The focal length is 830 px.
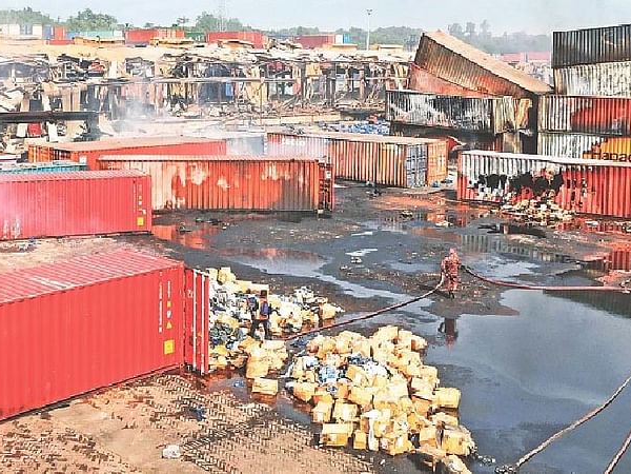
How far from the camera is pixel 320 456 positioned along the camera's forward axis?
1745 cm

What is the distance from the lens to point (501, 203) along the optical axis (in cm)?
4997

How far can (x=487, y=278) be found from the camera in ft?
109

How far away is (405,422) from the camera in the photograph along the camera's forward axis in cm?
1817

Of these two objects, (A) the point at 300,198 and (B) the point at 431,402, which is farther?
(A) the point at 300,198

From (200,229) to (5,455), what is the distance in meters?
24.9

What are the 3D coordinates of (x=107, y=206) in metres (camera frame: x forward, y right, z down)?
(37.86, -9.48, -1.37)

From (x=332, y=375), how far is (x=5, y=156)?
1309 inches

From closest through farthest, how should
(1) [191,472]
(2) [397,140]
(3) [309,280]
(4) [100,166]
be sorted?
(1) [191,472]
(3) [309,280]
(4) [100,166]
(2) [397,140]

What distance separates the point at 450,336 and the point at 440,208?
2398 centimetres

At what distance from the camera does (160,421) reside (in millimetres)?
18789

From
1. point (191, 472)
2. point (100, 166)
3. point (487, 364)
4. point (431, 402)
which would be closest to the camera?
point (191, 472)

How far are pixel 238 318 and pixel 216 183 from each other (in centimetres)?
2064

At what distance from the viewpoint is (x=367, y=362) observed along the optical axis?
2117 cm

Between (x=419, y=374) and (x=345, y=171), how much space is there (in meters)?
37.0

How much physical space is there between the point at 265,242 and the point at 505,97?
31808 millimetres

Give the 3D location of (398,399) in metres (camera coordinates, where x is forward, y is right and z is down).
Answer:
(18.88, 1.86, 3.67)

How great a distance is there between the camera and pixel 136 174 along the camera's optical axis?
127 ft

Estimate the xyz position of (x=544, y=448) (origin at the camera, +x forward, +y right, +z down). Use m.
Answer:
(18.45, 5.02, 4.63)

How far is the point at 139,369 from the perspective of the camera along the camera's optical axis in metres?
20.8

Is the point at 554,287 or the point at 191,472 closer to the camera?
the point at 191,472

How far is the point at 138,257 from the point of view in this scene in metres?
22.0

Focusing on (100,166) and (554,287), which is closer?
(554,287)
